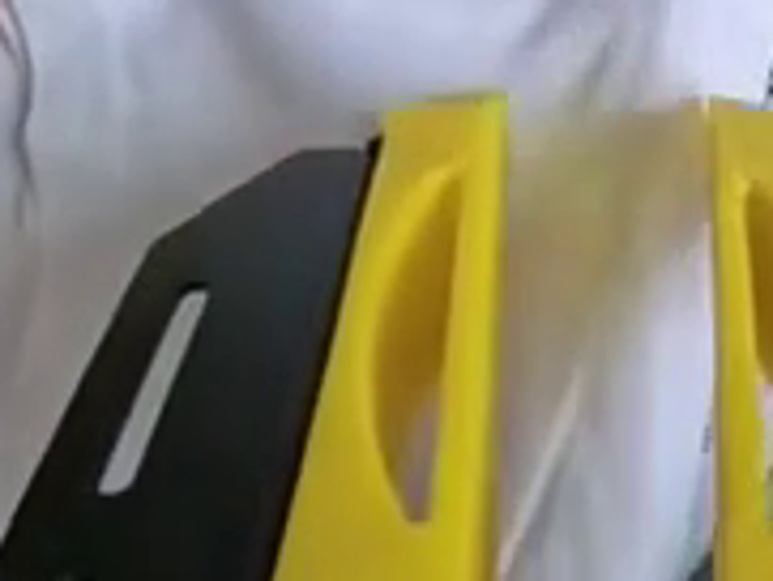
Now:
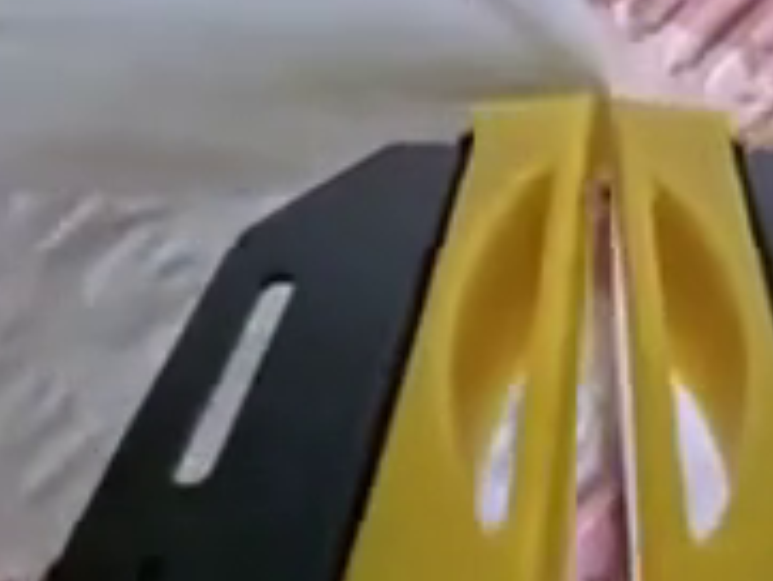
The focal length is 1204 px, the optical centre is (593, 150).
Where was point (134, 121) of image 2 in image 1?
out of view
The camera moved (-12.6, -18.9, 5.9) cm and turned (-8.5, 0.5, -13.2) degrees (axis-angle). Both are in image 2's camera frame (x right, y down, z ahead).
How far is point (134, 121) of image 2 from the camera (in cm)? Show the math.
Match in image 1: out of view, so can't triangulate
Estimated depth: about 20.0 cm
